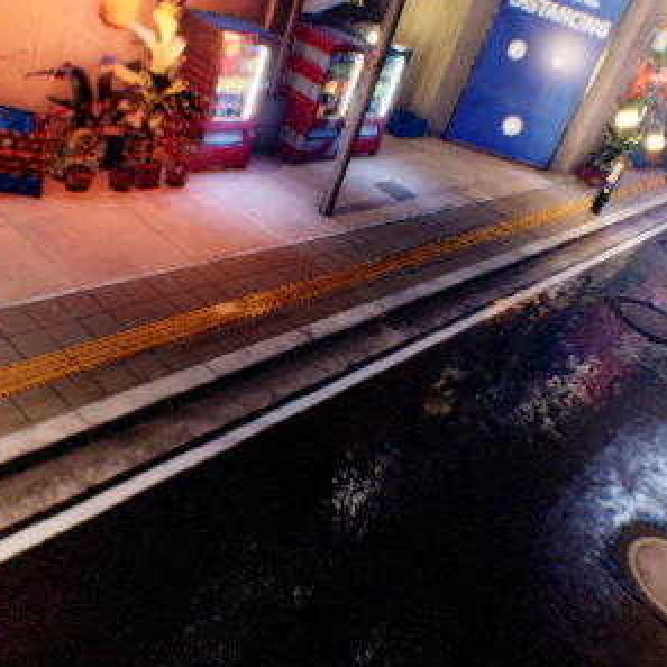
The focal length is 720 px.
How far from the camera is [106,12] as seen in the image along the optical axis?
26.8 ft

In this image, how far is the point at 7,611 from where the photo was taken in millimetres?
4555

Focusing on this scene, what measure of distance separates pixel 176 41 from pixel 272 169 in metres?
3.07

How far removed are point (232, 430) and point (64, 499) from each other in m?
1.65

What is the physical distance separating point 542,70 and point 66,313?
1267 cm

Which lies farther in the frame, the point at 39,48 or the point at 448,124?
the point at 448,124

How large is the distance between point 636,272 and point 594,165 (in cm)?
590

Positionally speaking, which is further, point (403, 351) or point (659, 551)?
point (403, 351)

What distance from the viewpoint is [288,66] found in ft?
38.2

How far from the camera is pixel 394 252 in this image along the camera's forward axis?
10.4 meters

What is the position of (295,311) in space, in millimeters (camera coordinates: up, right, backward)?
(276, -434, -8176)

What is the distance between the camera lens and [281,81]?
11.4 metres

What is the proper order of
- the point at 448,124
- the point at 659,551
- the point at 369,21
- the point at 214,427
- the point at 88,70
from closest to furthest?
the point at 214,427, the point at 659,551, the point at 88,70, the point at 369,21, the point at 448,124

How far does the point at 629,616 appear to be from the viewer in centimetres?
626

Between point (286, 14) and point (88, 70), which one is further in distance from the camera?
point (286, 14)

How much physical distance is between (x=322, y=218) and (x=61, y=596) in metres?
6.94

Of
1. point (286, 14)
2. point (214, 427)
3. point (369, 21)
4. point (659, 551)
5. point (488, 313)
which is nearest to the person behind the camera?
point (214, 427)

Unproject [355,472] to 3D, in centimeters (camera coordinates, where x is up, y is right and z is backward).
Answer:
(-125, 20, -662)

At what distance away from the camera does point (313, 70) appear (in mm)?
11376

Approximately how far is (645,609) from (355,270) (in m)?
5.10

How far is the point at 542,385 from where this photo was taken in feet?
29.7

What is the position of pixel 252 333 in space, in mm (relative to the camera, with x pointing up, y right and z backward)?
(19, -847, -7535)

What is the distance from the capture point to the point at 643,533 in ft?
23.8
